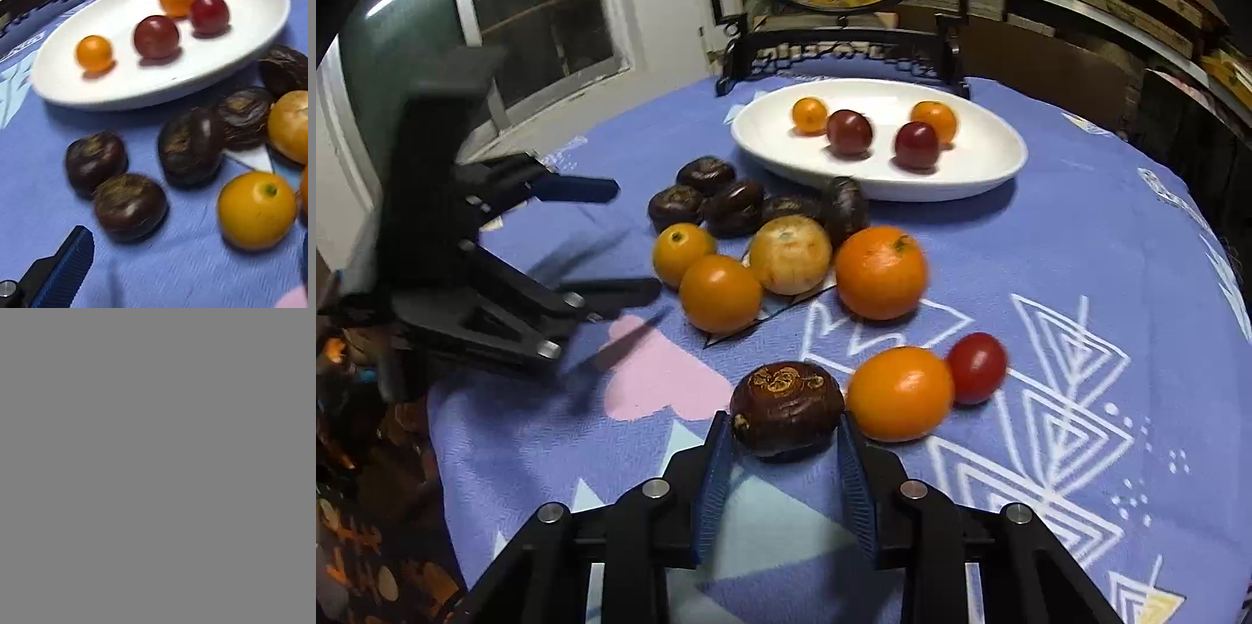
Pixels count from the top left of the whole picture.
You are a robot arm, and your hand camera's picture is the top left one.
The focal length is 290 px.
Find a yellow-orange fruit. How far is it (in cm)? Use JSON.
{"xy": [256, 214], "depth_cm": 11.2}
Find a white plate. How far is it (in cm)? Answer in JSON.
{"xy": [154, 92], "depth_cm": 17.1}
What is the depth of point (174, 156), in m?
0.152
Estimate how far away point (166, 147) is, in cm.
15.7
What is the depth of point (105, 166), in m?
0.167
